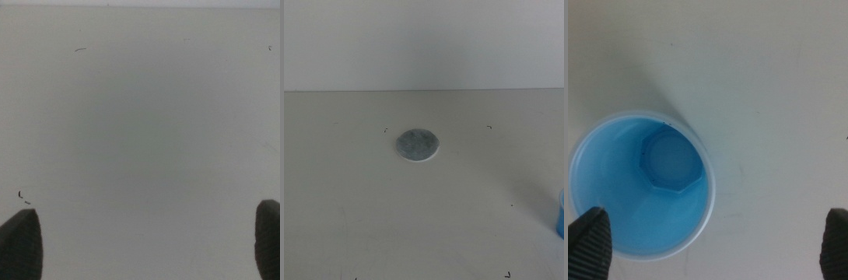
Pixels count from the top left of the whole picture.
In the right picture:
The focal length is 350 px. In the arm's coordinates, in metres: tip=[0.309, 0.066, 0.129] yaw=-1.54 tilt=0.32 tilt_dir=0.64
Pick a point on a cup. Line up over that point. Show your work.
Cup: pixel (640, 183)
Where the gripper would land: (741, 169)
Gap right in the image ≈ -0.066 m
Gap up in the image ≈ -0.010 m
Image right, in the arm's axes = (cos(yaw), sin(yaw)) = (cos(-1.54), sin(-1.54)) = (0.031, -1.000)
Image up, in the arm's axes = (-sin(yaw), cos(yaw)) = (1.000, 0.031)
Move = gap right × image right + gap up × image up = -0.066 × (0.031, -1.000) + (-0.010) × (1.000, 0.031) = (-0.012, 0.066) m
Goal = tip + move = (0.309, 0.066) + (-0.012, 0.066) = (0.297, 0.132) m
Length of the move = √((-0.012)² + 0.066²) = 0.067 m
Lined up before moving (within 0.02 m)? 0.067 ≥ 0.02, so no
